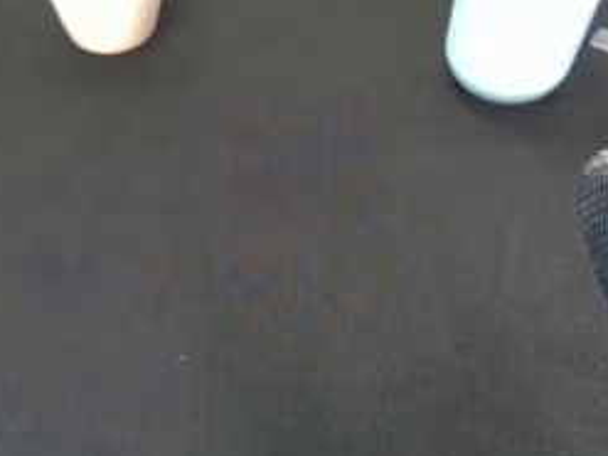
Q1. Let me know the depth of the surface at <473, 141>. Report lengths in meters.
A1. about 0.421 m

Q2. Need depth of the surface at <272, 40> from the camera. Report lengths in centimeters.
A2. about 46.9 cm

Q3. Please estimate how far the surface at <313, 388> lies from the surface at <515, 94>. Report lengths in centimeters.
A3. about 19.9 cm

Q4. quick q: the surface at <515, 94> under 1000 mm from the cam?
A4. yep

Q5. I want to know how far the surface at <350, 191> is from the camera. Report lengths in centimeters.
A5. about 39.6 cm

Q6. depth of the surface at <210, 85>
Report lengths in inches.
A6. about 17.4 in

